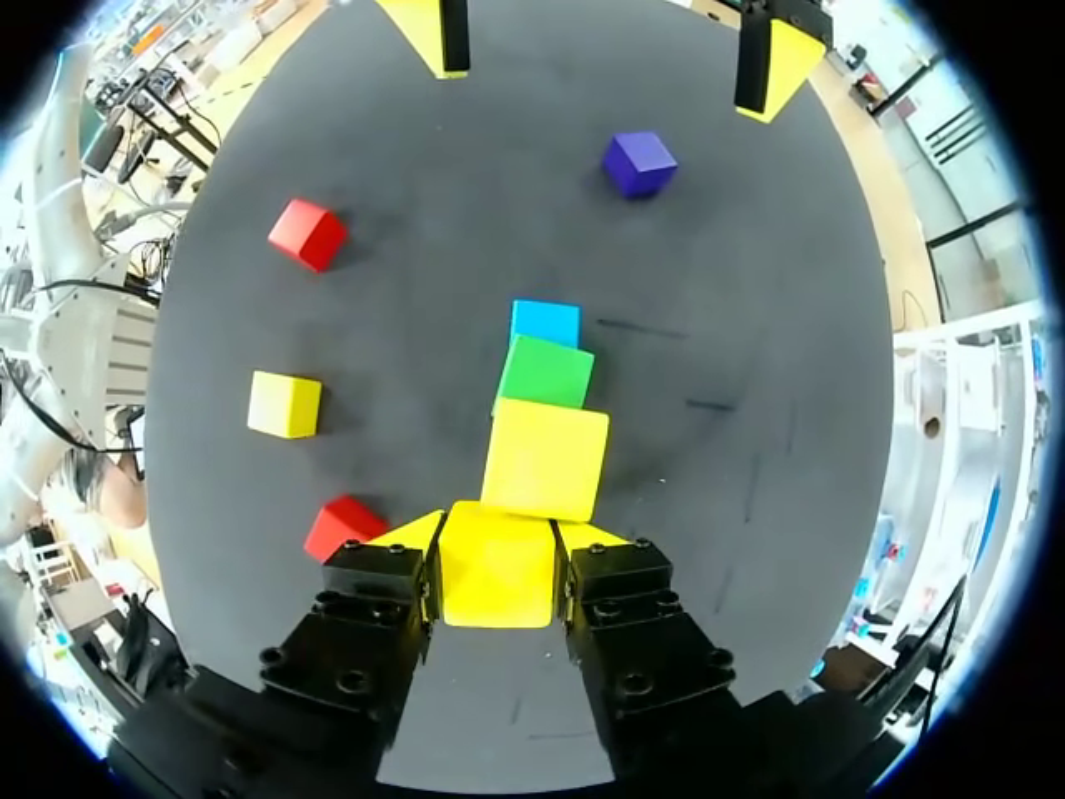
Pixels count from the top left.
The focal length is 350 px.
Measure the width of the yellow cube located at (544, 448) from the image. Answer in mm. Answer: 29
What's the distance to the purple cube located at (638, 162) from the camera position? Answer in mm. Answer: 156
